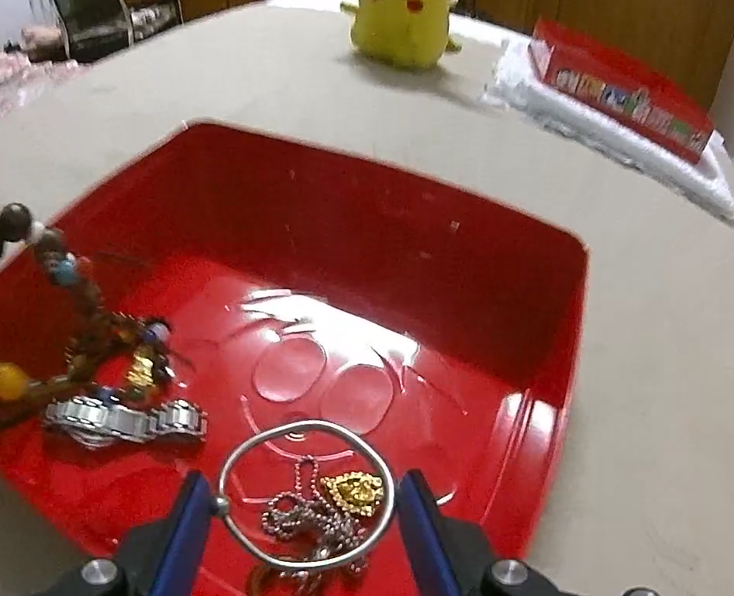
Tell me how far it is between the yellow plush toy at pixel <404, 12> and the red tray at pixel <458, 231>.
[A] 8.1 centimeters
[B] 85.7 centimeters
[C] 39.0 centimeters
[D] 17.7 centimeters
[C]
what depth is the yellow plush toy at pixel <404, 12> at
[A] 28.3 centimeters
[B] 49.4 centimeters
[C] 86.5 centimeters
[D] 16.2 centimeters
[B]
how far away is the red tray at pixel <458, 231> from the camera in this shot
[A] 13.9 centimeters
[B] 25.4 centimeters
[B]
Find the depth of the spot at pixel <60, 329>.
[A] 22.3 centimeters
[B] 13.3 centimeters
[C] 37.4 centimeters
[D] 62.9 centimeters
[A]
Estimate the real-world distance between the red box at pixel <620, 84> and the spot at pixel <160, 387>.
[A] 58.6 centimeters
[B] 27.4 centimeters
[A]
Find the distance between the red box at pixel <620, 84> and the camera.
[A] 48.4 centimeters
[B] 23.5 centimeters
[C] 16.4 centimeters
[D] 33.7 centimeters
[A]
